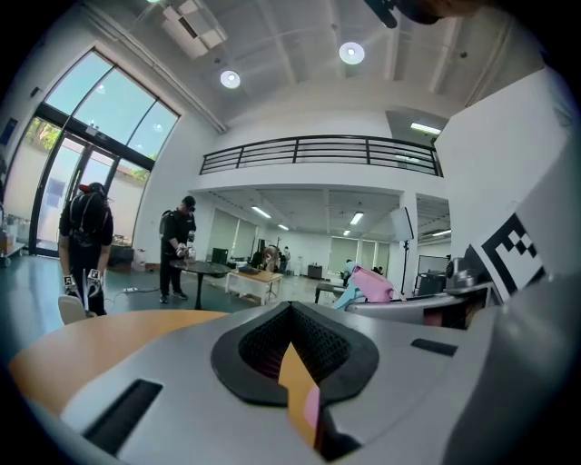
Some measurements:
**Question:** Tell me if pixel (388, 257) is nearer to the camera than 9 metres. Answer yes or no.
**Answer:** Yes.

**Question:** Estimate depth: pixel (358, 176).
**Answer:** 1.73 metres.

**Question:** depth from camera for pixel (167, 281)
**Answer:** 1.35 metres.

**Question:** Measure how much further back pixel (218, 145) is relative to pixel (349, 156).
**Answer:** 1.09 metres.

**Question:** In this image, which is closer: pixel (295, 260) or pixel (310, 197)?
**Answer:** Pixel (310, 197).

